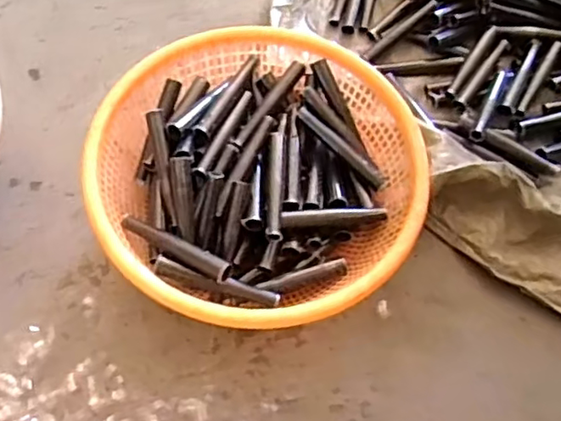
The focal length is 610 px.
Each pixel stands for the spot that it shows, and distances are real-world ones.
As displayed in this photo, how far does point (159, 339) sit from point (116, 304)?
7.3cm

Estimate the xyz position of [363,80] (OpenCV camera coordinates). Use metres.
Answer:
(0.107, -0.174, 0.804)

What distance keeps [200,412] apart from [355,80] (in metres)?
0.460

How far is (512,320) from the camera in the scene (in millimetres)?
792

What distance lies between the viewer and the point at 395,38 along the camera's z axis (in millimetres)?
929

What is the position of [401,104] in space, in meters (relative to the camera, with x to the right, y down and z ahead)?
(0.149, -0.134, 0.766)

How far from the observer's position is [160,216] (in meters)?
0.763

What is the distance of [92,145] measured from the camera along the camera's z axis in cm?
72.0

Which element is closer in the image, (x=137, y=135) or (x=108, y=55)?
(x=137, y=135)

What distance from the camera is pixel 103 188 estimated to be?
28.54 inches

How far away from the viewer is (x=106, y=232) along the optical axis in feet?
2.226

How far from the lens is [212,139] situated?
0.778 metres

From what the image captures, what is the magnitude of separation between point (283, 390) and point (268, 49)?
1.490 ft

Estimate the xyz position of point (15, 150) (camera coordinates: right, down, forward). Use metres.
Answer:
(-0.382, -0.087, 0.857)

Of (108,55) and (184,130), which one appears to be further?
(108,55)

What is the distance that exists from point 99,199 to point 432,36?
56.8 cm

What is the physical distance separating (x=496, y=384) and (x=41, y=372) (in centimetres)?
54.3

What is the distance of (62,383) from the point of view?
2.339ft

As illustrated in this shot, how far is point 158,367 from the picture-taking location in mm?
738

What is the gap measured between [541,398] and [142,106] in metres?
0.616
